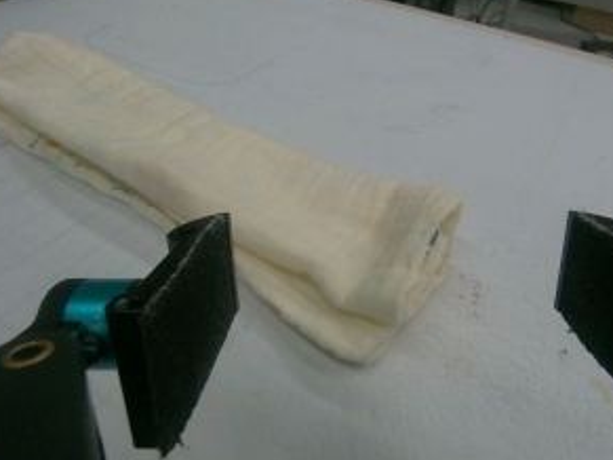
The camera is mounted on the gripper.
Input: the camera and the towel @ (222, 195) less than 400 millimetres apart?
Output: yes
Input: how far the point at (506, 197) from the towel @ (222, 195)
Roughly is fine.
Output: 145 millimetres
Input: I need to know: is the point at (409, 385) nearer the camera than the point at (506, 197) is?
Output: yes
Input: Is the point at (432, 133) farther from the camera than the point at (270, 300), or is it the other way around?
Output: the point at (432, 133)
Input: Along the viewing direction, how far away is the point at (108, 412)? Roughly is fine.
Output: 156 millimetres
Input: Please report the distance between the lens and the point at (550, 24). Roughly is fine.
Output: 2206 millimetres
